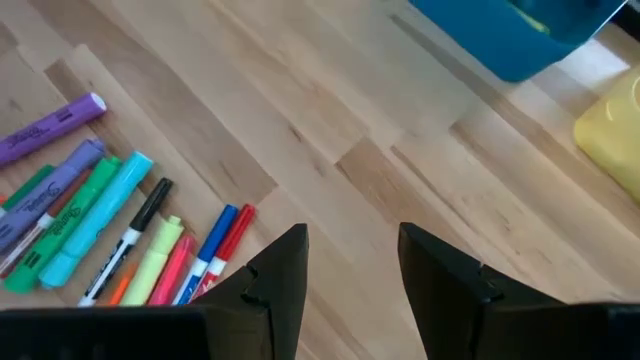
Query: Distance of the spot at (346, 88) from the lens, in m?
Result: 0.290 meters
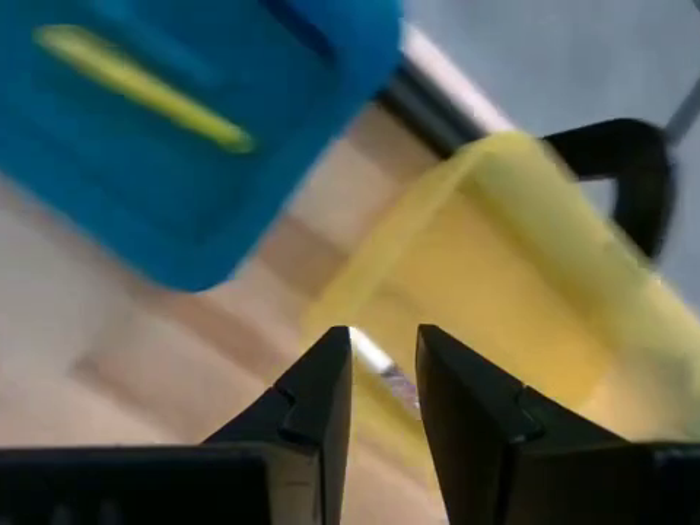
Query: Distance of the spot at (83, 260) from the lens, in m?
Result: 0.200 meters
